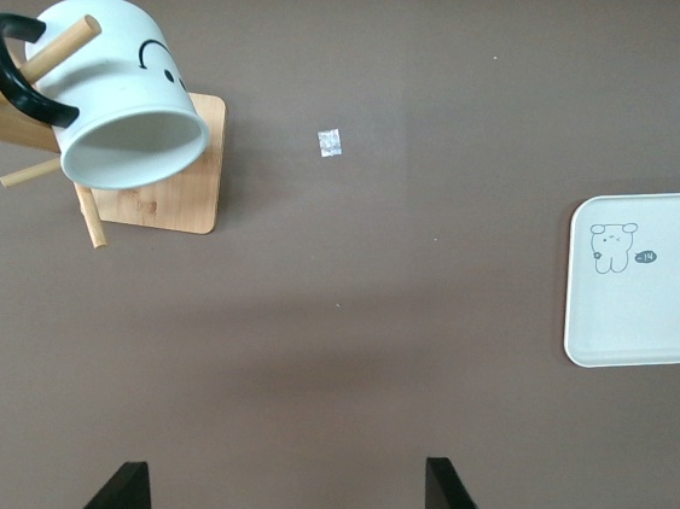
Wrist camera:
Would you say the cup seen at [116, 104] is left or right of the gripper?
left
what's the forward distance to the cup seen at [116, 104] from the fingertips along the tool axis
11.8 cm
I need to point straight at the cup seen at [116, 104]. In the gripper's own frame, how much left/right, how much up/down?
left: 10.7 cm and up: 16.2 cm
